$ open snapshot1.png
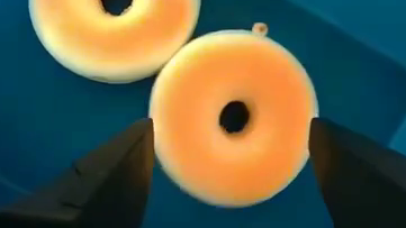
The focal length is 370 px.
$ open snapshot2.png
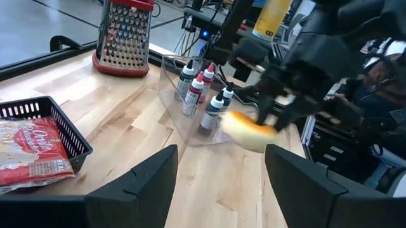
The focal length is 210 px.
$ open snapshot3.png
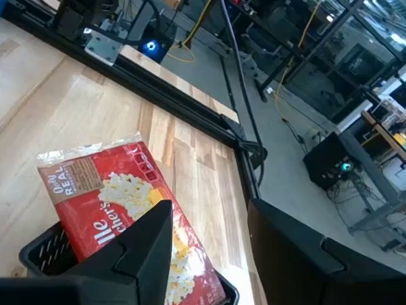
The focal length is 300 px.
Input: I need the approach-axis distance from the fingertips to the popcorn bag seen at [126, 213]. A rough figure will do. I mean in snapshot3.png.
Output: The forward distance from the fingertips along the approach axis to the popcorn bag seen at [126, 213] is 0.11m.
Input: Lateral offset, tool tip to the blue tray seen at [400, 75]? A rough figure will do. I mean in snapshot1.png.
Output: Lining my fingers up with the blue tray seen at [400, 75] takes a sideways move of 0.10m right.
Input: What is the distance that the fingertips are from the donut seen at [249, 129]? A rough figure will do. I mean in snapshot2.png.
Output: The Euclidean distance from the gripper fingertips to the donut seen at [249, 129] is 0.14m.
